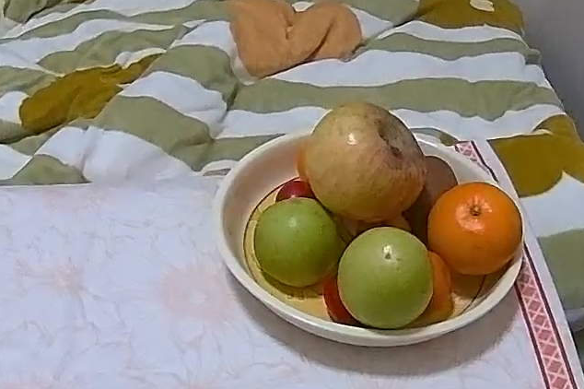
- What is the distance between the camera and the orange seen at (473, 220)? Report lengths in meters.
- I'd say 0.386 m.
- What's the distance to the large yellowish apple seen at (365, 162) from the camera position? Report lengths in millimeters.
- It's 380 mm away.
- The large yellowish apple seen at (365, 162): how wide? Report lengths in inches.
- Approximately 2.8 in.
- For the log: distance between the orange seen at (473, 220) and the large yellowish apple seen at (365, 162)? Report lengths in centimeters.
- Around 7.4 cm.
